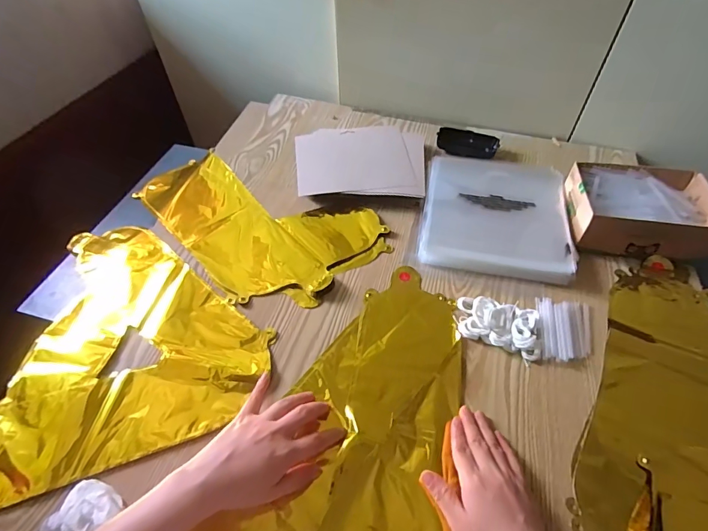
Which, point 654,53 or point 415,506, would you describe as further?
point 654,53

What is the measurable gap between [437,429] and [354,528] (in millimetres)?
127

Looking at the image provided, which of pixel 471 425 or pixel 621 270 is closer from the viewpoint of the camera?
pixel 471 425

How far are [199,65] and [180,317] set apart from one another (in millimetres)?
777

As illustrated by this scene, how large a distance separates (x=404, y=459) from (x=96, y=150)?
1099 millimetres

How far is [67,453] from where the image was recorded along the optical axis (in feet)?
1.423

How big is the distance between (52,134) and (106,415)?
82.0cm

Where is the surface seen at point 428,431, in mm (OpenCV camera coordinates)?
(81, 179, 435)

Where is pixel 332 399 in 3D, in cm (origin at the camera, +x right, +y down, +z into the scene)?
(-2.4, 15.4, 46.3)

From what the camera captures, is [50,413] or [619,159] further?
[619,159]

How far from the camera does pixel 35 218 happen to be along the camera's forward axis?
3.274 feet

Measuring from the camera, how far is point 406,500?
0.397 meters

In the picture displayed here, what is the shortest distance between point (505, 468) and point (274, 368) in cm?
27.2

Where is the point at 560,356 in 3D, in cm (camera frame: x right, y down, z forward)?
(24.8, 10.9, 47.9)

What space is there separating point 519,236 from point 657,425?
28.3cm

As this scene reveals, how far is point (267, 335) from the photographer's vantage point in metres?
0.515

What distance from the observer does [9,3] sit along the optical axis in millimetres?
810

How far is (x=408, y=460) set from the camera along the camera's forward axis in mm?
416

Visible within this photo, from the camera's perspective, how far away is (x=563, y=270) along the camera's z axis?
0.547 meters

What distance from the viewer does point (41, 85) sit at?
0.927m

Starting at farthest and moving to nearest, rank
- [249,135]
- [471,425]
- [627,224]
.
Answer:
[249,135], [627,224], [471,425]

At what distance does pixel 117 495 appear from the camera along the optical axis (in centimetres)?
40.3

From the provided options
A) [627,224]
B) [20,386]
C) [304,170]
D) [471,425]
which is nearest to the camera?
[471,425]
